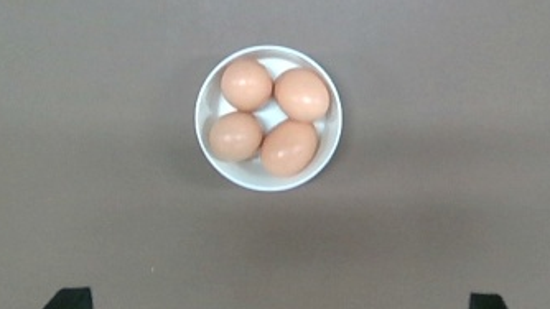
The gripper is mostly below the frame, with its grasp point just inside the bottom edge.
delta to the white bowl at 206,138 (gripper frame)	Left by 0.086 meters, down by 0.034 meters, forward by 0.358 meters
